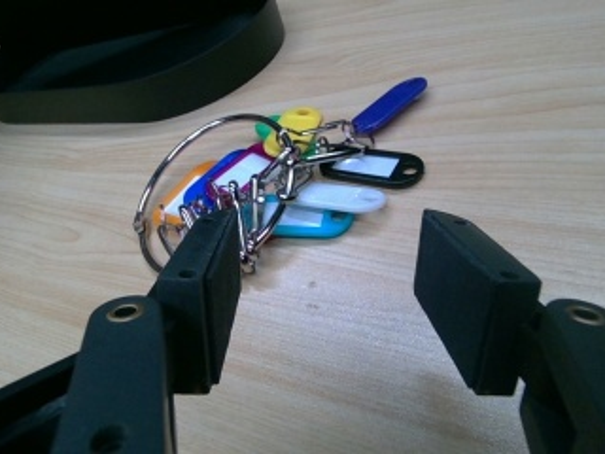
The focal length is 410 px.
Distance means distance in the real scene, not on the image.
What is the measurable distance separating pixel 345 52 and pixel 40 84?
293mm

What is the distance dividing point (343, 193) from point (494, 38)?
0.137 meters

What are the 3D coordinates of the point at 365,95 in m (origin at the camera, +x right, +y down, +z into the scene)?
(0.034, -0.071, 0.223)

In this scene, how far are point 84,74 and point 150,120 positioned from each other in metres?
0.146

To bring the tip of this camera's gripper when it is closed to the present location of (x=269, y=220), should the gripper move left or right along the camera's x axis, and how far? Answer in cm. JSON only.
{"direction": "left", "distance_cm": 2.0}

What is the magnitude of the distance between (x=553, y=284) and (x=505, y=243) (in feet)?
0.067

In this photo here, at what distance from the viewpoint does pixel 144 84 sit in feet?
0.806

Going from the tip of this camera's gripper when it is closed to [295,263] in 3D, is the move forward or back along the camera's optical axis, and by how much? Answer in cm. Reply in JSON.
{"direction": "forward", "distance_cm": 5.0}

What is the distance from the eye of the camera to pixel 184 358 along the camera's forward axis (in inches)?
2.93

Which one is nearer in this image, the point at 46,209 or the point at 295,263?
the point at 295,263

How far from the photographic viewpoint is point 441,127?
190 mm

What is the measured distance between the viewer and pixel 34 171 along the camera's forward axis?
0.270 m

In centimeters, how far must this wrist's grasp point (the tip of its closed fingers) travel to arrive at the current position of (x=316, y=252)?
5.1

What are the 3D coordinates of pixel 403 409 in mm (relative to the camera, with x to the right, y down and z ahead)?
(29, 53, 119)

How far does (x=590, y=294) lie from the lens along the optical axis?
125mm

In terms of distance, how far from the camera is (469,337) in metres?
0.078

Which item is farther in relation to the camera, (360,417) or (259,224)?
(259,224)

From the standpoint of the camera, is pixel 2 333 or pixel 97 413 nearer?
pixel 97 413

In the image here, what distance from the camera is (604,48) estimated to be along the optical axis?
7.70 inches

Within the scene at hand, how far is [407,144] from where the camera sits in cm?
18.8

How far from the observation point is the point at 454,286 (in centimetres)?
8.4

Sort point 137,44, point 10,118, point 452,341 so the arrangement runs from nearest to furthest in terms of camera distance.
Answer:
point 452,341 → point 10,118 → point 137,44

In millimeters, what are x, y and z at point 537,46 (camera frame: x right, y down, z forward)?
(120, -92, 210)

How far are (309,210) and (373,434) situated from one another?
0.281 ft

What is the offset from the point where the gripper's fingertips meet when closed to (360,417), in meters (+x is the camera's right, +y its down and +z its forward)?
(0.010, 0.049, 0.008)

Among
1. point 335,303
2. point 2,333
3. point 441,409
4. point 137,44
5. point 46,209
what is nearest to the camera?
point 441,409

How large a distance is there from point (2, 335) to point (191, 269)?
0.527ft
